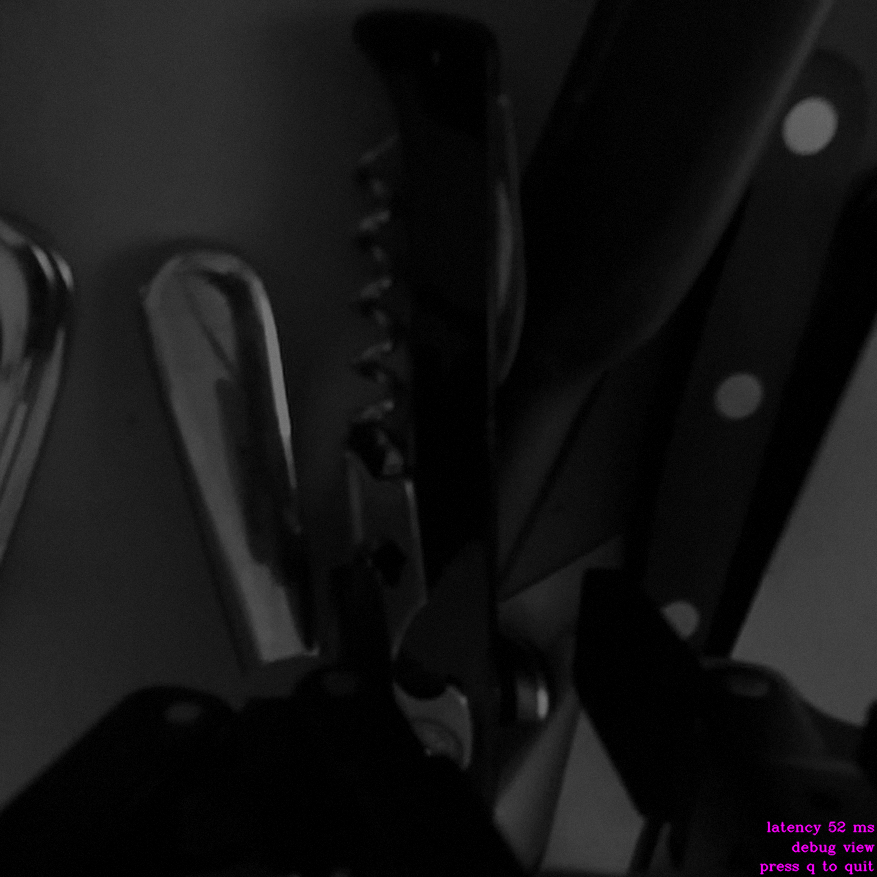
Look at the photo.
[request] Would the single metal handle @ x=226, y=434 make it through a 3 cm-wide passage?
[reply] yes
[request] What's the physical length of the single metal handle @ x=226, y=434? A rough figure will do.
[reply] about 7 cm
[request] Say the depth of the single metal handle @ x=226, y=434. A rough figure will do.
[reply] about 17 cm
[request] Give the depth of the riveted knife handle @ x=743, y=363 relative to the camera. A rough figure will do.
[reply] about 16 cm
